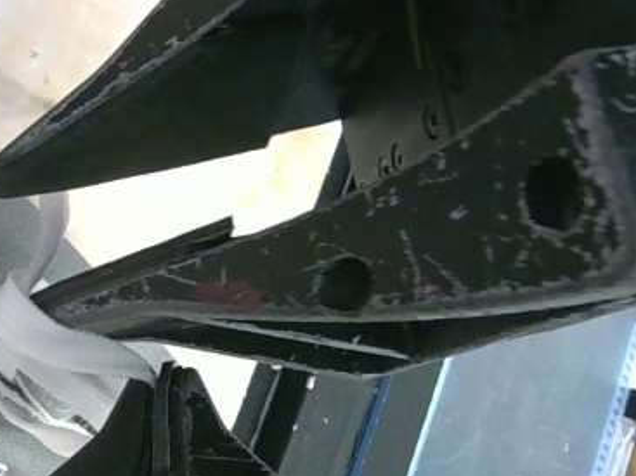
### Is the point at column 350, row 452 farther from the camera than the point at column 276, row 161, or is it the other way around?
The point at column 350, row 452.

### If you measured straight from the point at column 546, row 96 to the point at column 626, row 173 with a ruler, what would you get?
1.1cm.

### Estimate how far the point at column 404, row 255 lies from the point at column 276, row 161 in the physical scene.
23.2cm.

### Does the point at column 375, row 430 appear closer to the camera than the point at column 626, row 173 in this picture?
No.

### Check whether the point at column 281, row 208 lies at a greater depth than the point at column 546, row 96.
Yes.

